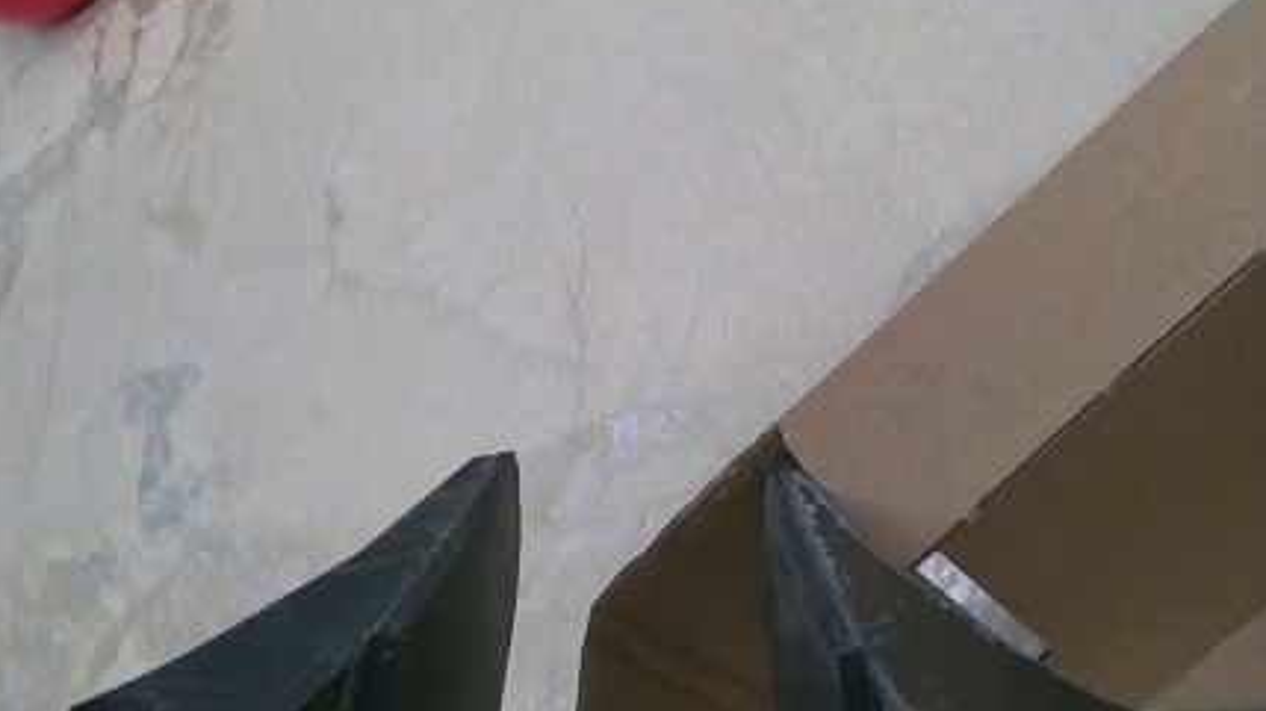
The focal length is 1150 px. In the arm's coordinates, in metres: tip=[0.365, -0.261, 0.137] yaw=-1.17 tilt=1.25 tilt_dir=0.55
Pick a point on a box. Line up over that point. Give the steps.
Box: at (1264, 402)
Going straight down, the gripper lands at: (675, 506)
Error right in the picture: about 0.078 m
Error up in the picture: about 0.017 m
Picture right, in the arm's axes = (cos(yaw), sin(yaw)) = (cos(-1.17), sin(-1.17)) = (0.390, -0.921)
Picture up, in the arm's axes = (-sin(yaw), cos(yaw)) = (0.921, 0.390)
Move = error right * picture right + error up * picture up = 0.078 * (0.390, -0.921) + 0.017 * (0.921, 0.390) = (0.046, -0.065) m
Goal = tip + move = (0.365, -0.261) + (0.046, -0.065) = (0.411, -0.326) m
Distance to move = sqrt(0.046^2 + (-0.065)^2) = 0.080 m
Lined up to begin with (within 0.02 m)? 0.080 >= 0.02, so no
